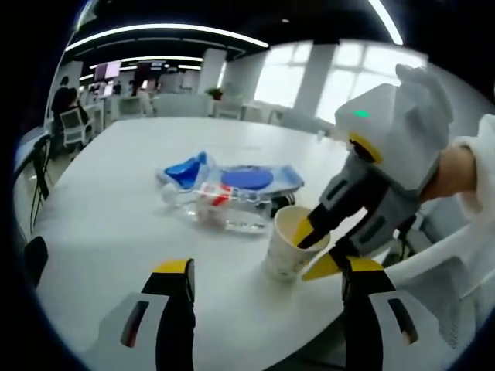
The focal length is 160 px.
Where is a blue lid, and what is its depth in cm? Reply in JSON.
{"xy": [251, 179], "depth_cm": 33.9}
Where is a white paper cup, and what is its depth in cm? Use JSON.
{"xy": [286, 260], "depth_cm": 16.8}
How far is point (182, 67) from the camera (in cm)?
384.0
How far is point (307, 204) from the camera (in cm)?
37.6
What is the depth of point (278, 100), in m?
3.433
